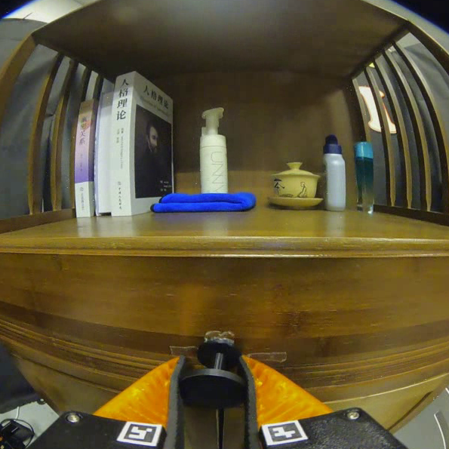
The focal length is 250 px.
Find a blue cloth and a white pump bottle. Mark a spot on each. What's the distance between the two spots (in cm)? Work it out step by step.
Blue cloth: at (175, 201), depth ≈ 36.0 cm
White pump bottle: at (212, 139), depth ≈ 36.5 cm
Gap in the image plane ≈ 13.8 cm
Depth gap = 36.5 - 36.0 = 0.5 cm
Total distance = √(gap in the image plane² + depth gap²) = √(13.8² + 0.5²) = 13.8 cm
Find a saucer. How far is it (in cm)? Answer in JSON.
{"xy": [289, 201], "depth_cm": 35.5}
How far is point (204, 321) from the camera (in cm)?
15.2
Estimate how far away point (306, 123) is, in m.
0.420
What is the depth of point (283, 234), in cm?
15.2
